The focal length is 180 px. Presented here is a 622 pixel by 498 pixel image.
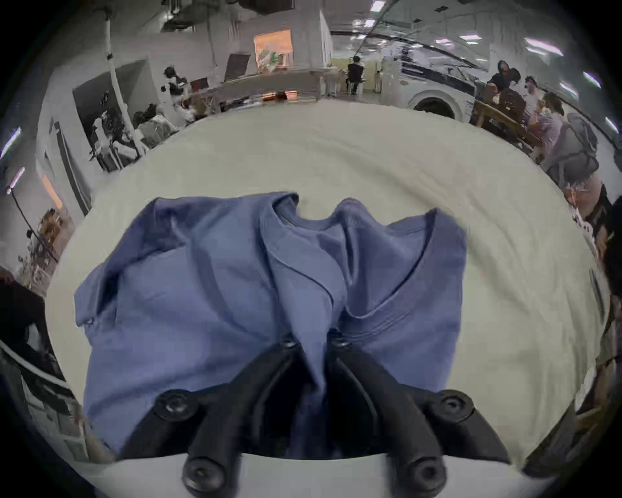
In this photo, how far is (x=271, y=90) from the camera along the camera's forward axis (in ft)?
2.726

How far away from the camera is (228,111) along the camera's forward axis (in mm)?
752

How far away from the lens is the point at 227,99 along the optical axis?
35.58 inches

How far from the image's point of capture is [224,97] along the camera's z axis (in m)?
0.875

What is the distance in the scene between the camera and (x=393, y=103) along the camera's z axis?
0.914 metres

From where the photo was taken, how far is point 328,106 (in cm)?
55.2

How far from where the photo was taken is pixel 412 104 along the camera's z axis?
2.737 ft

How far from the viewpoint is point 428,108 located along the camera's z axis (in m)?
0.831

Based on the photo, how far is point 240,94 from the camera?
2.793 feet
